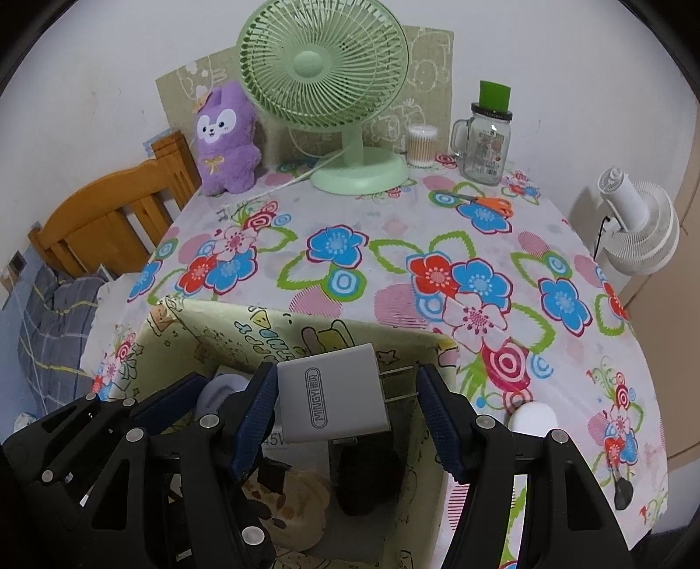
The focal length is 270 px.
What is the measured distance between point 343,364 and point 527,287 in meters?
0.256

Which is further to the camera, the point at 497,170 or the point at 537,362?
the point at 497,170

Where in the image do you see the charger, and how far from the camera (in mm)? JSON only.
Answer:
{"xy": [332, 394], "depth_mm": 107}

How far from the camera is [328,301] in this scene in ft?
0.882

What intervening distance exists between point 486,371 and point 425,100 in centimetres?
49.4

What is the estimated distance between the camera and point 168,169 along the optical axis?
445 millimetres

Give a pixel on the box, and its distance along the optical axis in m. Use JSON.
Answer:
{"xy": [174, 333], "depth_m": 0.168}

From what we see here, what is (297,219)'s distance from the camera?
0.368 m

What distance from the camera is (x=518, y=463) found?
5.8cm

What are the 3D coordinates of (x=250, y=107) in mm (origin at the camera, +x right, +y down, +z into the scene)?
(-173, -345, 369)

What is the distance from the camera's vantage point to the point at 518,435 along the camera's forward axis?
68 millimetres

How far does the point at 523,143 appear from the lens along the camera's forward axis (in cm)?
44.3

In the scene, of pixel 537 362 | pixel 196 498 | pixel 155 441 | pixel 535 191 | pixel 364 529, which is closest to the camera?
pixel 196 498

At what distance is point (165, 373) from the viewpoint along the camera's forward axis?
160 millimetres

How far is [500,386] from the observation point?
0.196 metres

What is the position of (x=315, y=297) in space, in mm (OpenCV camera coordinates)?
(-33, -3, 274)

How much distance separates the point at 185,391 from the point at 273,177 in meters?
0.459

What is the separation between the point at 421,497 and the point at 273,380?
0.085 meters

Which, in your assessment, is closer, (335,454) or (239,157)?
(335,454)
